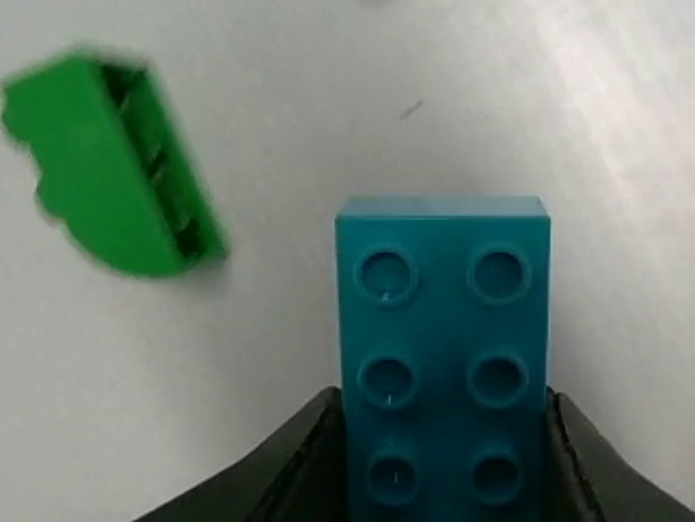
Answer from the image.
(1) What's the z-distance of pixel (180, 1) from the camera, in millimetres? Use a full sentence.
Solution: The camera is separated from pixel (180, 1) by 200 millimetres.
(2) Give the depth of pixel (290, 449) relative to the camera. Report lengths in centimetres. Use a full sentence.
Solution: The z-distance from the camera to pixel (290, 449) is 11.3 centimetres.
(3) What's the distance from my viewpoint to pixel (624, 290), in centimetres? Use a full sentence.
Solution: The camera is separated from pixel (624, 290) by 19.0 centimetres.
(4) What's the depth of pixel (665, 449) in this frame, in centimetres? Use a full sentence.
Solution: Along the camera's viewing axis, pixel (665, 449) is 19.3 centimetres out.
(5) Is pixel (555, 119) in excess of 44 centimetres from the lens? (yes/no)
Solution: No
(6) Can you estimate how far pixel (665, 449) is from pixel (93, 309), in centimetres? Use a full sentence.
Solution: As the crow flies, pixel (93, 309) to pixel (665, 449) is 14.2 centimetres.
